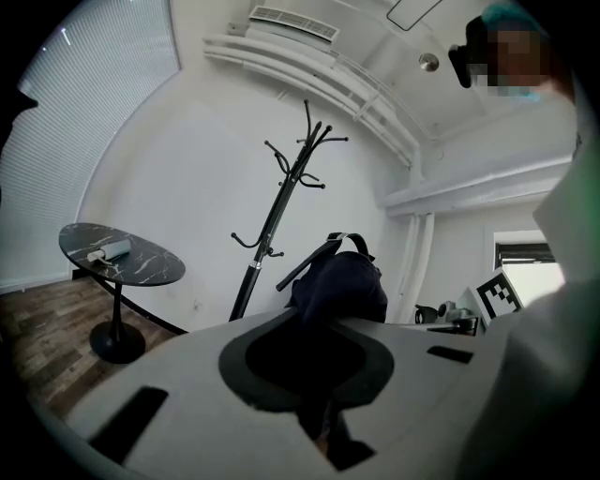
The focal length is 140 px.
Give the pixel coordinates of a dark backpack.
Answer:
(341, 283)

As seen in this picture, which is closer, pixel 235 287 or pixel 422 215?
pixel 235 287

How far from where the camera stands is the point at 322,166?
132.9 centimetres

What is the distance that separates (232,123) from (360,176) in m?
1.466

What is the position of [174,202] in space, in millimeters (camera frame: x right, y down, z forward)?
(-1012, -298, 902)

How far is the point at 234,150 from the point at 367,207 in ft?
4.860

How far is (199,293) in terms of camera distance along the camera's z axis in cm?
95.3

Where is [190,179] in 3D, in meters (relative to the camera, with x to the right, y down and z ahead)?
(-0.902, -0.491, 0.945)

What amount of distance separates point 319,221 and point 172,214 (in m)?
1.259

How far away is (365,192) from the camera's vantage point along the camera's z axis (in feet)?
4.908

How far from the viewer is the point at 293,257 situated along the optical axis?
121.4 centimetres

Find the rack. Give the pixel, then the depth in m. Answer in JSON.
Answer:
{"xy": [282, 202], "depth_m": 0.537}

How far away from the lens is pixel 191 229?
95.1 centimetres

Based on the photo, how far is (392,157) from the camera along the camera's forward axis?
1.660 meters

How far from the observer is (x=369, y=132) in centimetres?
156.0

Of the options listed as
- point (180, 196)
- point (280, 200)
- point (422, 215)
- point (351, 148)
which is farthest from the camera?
point (351, 148)

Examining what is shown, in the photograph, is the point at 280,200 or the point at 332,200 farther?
the point at 332,200

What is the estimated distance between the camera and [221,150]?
3.377ft

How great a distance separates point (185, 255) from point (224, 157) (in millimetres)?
875
